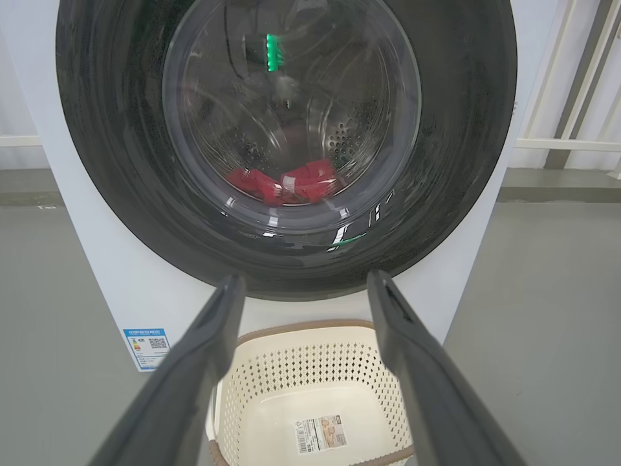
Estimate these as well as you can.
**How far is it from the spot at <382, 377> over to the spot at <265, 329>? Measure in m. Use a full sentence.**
The direct distance between the spot at <382, 377> and the spot at <265, 329> works out to 0.205 metres.

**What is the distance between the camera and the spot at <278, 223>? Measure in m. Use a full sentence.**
The depth of the spot at <278, 223> is 0.446 metres.

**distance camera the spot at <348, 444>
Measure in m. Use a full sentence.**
The z-distance from the camera to the spot at <348, 444> is 0.481 metres.

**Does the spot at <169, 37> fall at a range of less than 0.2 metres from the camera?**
No

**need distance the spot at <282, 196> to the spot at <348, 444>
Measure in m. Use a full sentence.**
The direct distance between the spot at <282, 196> and the spot at <348, 444> works out to 0.385 metres.

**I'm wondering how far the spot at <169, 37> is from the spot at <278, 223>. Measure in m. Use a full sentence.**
Taking depth into account, the spot at <278, 223> and the spot at <169, 37> are 0.248 metres apart.

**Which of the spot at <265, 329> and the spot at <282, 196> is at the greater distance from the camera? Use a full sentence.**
Of the spot at <265, 329> and the spot at <282, 196>, the more distant from the viewpoint is the spot at <265, 329>.

